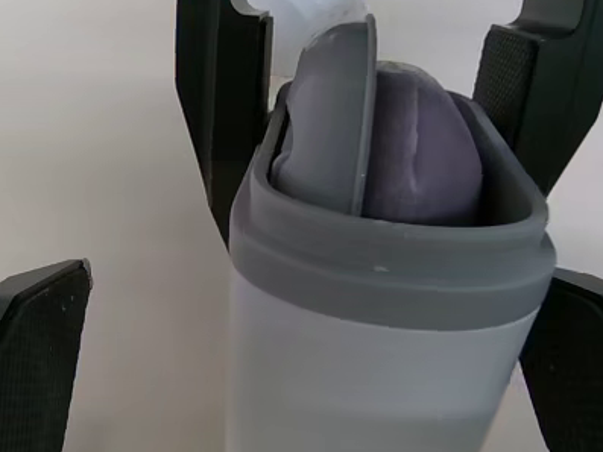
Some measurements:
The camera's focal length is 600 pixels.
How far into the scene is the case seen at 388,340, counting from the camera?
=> Roughly 7 centimeters.
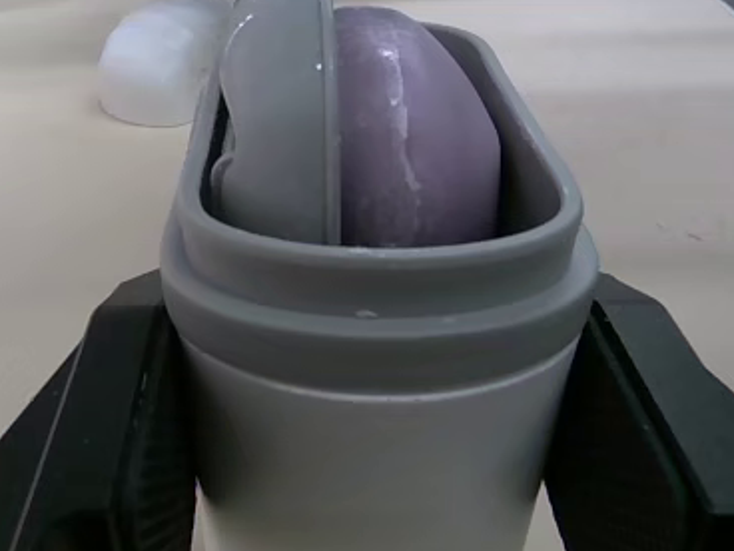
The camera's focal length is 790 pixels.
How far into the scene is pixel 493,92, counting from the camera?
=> Roughly 9 centimeters.
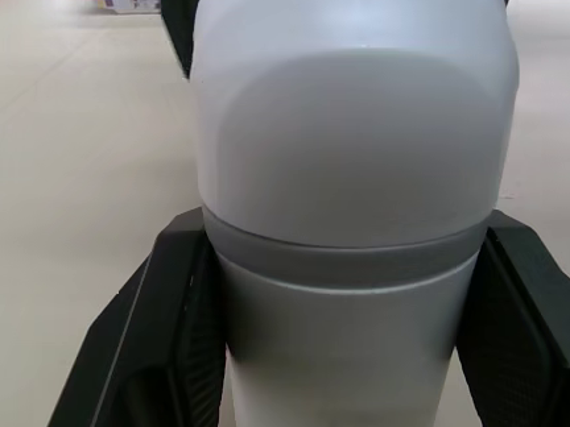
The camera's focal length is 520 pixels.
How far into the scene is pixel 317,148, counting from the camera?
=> Roughly 6 centimeters.
